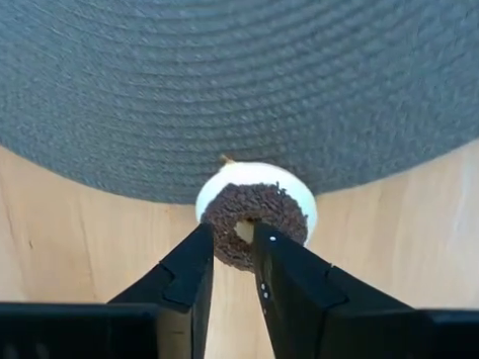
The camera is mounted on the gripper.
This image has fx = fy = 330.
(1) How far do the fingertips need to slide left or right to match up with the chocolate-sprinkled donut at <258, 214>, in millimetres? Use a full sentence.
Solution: Compared with the fingertips, the chocolate-sprinkled donut at <258, 214> sits off to the side by 16 millimetres to the right.
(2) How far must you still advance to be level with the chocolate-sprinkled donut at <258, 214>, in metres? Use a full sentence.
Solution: The approach-axis offset between the TCP and the chocolate-sprinkled donut at <258, 214> is 0.021 metres.
